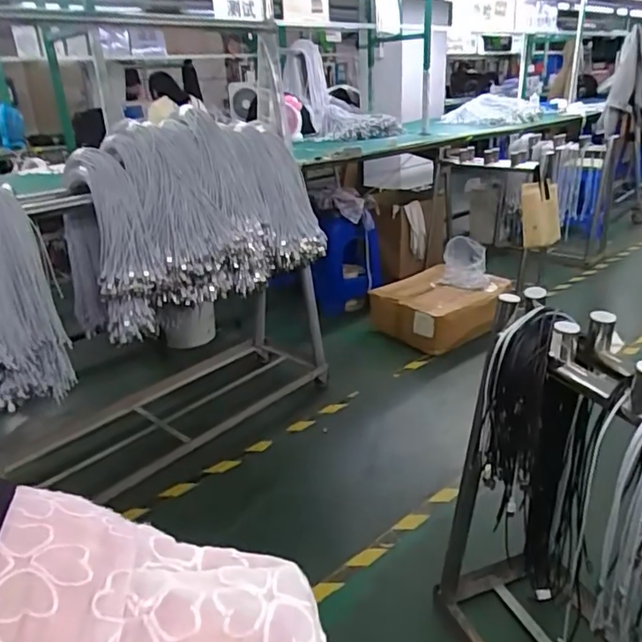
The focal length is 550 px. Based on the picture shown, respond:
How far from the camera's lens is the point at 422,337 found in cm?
246.4

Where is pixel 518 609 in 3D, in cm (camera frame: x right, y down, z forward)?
(45.3, 66.4, 125.6)

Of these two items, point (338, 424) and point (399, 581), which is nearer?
point (399, 581)

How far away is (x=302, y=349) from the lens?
2.280m

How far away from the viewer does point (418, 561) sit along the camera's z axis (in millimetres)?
1419

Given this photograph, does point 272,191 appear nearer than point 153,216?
No

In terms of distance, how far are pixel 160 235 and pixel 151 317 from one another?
0.242 metres

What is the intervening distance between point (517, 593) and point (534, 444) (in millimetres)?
519

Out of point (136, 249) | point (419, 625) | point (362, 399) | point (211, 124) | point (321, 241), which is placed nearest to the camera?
point (419, 625)

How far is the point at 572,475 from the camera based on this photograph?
1.095 metres

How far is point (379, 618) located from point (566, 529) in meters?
0.481

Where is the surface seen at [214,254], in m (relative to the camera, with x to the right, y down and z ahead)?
(-0.297, -0.186, 1.526)

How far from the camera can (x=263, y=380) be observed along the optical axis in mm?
2241

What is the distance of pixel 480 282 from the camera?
2.576 m

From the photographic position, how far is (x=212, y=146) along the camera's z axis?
1.647m

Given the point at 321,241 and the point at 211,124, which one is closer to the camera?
the point at 211,124

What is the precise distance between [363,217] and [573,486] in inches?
73.53

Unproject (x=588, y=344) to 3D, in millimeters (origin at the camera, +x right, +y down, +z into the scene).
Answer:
(454, 40, 927)

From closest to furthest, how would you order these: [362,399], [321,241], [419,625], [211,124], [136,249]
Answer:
1. [419,625]
2. [136,249]
3. [211,124]
4. [321,241]
5. [362,399]

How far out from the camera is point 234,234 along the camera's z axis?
4.996 feet

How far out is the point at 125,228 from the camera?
1.470 meters

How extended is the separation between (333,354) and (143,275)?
1.114 meters

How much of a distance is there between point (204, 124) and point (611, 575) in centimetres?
149.9
